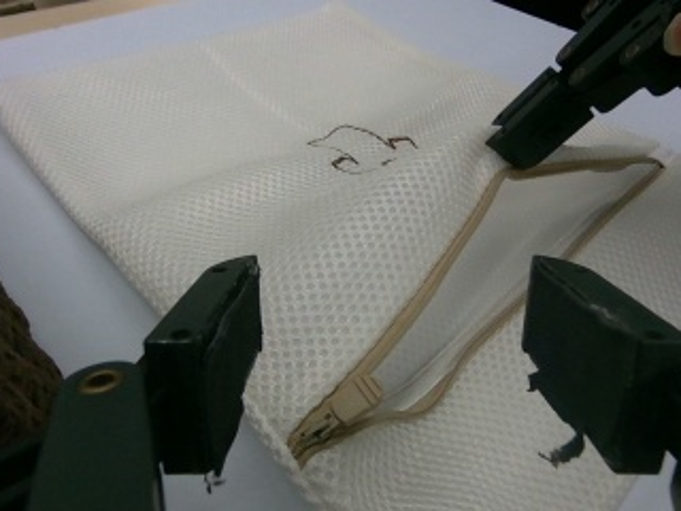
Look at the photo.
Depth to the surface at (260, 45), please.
About 38.0 cm
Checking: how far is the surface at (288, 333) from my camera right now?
About 17.1 cm
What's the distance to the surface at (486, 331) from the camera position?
About 20.4 cm
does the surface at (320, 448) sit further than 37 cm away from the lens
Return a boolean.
False
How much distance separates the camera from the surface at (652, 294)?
About 22.0 cm
